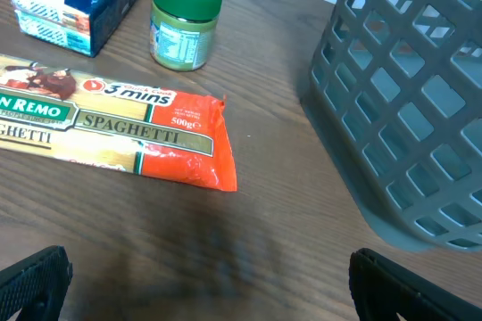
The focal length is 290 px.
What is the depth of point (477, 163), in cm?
16.6
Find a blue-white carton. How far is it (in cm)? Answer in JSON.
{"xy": [74, 20], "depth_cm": 26.2}
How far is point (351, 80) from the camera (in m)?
0.256
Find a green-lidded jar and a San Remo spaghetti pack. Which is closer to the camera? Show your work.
Green-lidded jar: pixel (183, 32), depth ≈ 27.3 cm
San Remo spaghetti pack: pixel (82, 129), depth ≈ 20.8 cm
Compare the depths: 20.8 < 27.3
Closer: San Remo spaghetti pack
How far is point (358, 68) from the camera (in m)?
0.239
